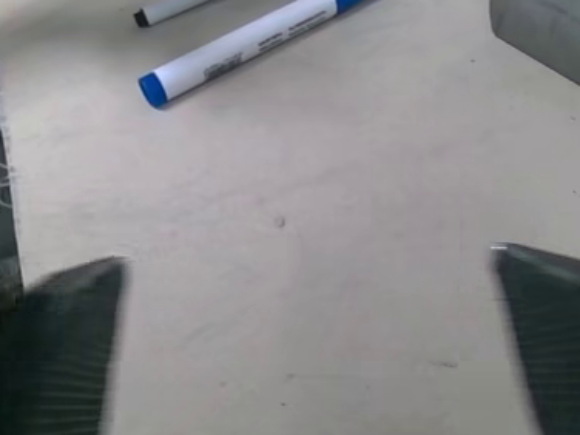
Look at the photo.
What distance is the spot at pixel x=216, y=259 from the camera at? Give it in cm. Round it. Approx. 20 centimeters.
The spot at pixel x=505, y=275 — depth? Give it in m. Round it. Approx. 0.10 meters.
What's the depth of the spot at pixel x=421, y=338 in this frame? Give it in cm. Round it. Approx. 17 centimeters.
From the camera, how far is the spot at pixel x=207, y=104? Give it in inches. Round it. Approx. 10 inches.
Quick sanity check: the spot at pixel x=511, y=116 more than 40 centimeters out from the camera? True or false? False.
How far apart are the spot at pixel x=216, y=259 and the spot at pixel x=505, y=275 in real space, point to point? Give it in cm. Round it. Approx. 12 centimeters.
